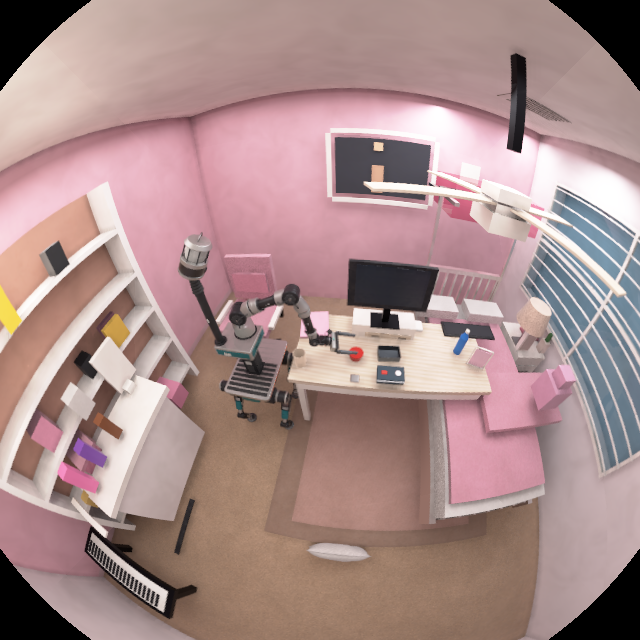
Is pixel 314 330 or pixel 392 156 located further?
pixel 392 156

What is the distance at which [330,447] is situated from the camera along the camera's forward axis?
1878mm

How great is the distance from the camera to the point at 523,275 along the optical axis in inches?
83.20

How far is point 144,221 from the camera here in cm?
170.4

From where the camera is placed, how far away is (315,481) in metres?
1.653

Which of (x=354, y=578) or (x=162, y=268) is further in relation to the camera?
(x=162, y=268)

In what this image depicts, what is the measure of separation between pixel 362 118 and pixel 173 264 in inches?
100.15

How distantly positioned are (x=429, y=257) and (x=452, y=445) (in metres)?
1.678

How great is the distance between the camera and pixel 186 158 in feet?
6.602

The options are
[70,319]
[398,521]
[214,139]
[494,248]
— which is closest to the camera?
[70,319]

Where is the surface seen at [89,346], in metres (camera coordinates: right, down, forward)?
(-1.761, 0.202, 1.190)

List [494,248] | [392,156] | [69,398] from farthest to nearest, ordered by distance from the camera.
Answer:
1. [494,248]
2. [392,156]
3. [69,398]

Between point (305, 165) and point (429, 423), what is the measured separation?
276.1cm

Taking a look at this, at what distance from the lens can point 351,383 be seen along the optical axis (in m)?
1.489

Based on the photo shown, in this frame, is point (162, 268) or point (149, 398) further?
point (162, 268)

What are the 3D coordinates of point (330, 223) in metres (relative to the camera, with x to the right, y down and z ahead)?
(0.125, -1.144, 2.650)

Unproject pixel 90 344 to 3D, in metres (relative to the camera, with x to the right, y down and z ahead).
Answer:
(-1.758, 0.188, 1.201)

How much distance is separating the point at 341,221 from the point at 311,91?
156.6 cm

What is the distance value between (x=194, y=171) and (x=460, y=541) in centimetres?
469.5

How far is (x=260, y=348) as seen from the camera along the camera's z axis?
184.5 centimetres

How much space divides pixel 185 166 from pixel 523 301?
4331mm

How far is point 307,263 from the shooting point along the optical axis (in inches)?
121.75

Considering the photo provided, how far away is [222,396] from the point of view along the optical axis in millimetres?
2296
